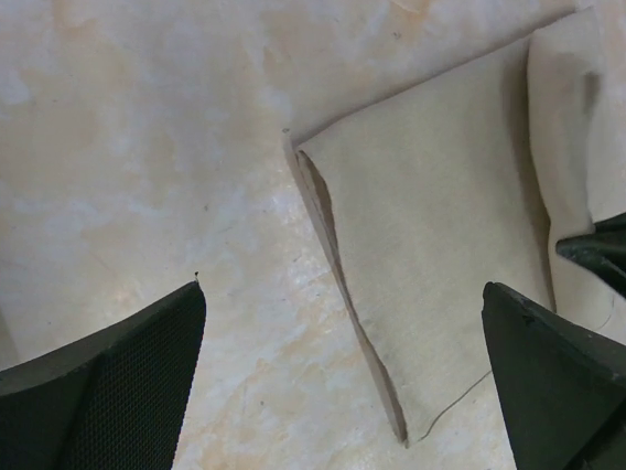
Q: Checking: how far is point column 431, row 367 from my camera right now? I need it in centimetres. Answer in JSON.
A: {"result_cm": 35.4}
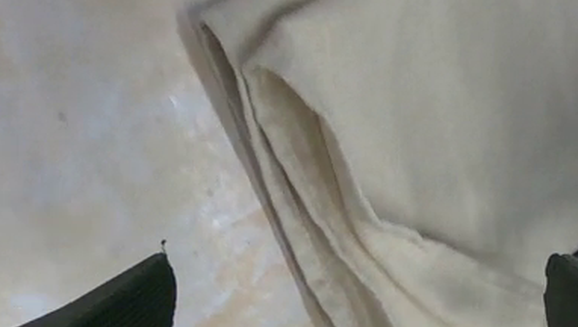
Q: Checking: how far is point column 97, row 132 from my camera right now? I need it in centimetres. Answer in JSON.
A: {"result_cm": 23.9}
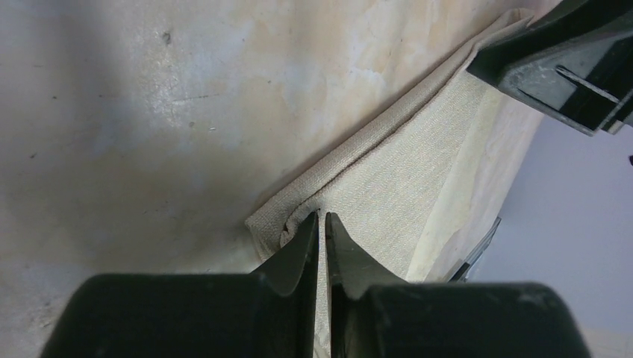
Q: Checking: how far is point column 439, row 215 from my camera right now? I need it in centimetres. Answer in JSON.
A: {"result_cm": 30.9}
